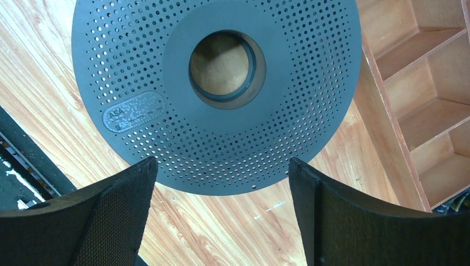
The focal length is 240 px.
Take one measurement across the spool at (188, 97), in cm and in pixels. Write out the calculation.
Physical size ~ 19.4 cm
Endpoints: (82, 97), (352, 97)
Size in the image = 352 - 82 = 270 px
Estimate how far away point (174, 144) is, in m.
0.177
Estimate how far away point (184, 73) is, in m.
0.162
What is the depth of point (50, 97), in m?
0.215
